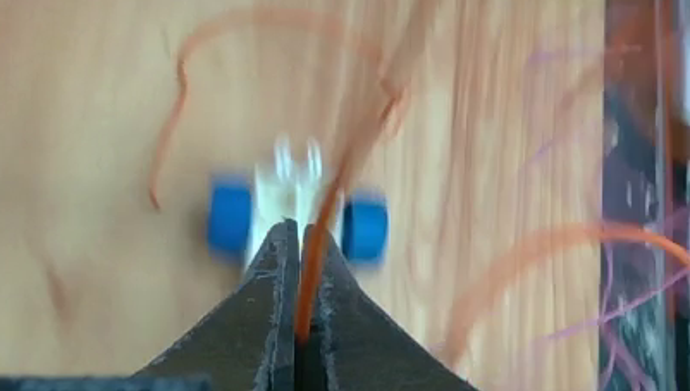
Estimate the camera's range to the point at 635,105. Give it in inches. Seen from the camera, the point at 635,105 lies at a depth of 13.3 in.
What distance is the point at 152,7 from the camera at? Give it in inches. In camera coordinates, the point at 152,7 has a depth of 11.8 in.
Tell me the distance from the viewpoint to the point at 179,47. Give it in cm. The point at 179,47 is at a depth of 29.7 cm.
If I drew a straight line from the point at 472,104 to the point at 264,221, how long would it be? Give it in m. The actual distance between the point at 472,104 and the point at 264,221 is close to 0.114 m.
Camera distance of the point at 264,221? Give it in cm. In camera coordinates, the point at 264,221 has a depth of 25.7 cm.
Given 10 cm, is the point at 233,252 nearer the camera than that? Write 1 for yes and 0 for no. 0
